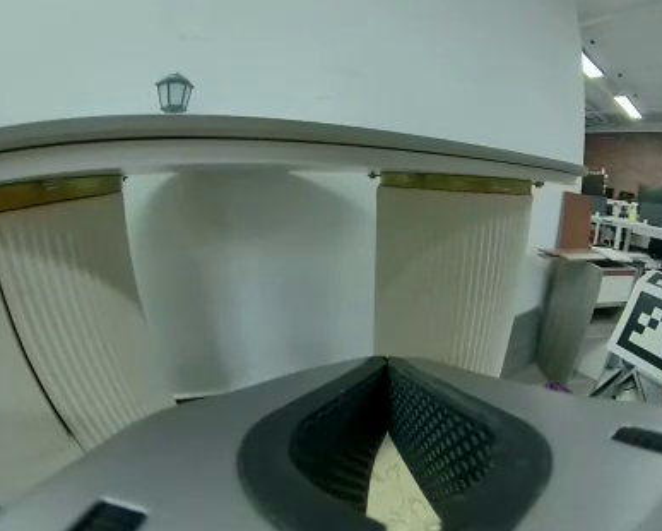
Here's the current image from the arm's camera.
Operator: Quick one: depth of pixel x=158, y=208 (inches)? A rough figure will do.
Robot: 23 in
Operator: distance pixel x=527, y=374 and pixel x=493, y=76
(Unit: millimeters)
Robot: 1499 mm
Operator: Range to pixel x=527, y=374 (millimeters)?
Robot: 1127 mm
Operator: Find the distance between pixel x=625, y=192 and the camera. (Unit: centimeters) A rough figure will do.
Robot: 280 cm
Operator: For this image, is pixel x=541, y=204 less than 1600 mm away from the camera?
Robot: yep
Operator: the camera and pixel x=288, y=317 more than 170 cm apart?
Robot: nope
